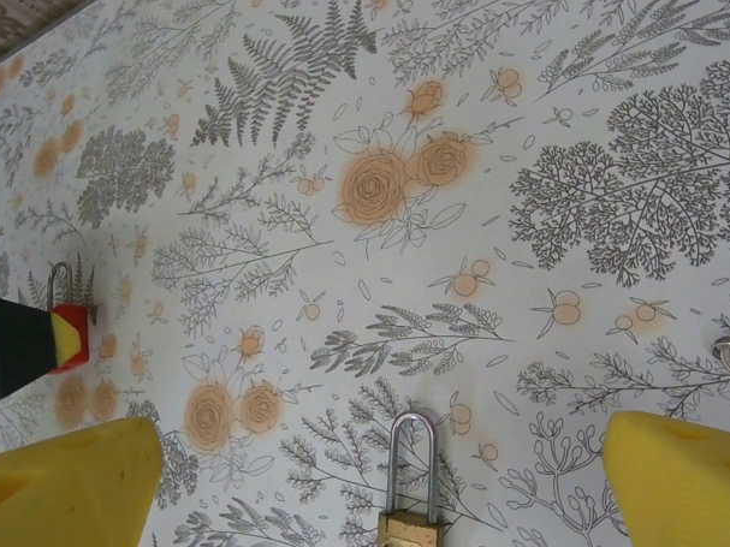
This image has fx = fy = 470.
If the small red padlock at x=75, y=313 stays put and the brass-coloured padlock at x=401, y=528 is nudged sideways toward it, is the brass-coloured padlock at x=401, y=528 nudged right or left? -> left
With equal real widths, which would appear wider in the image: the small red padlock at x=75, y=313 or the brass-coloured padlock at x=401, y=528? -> the brass-coloured padlock
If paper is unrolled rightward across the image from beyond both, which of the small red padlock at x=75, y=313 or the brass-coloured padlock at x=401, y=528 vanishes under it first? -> the small red padlock
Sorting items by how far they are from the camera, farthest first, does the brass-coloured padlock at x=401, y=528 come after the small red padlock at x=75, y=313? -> yes
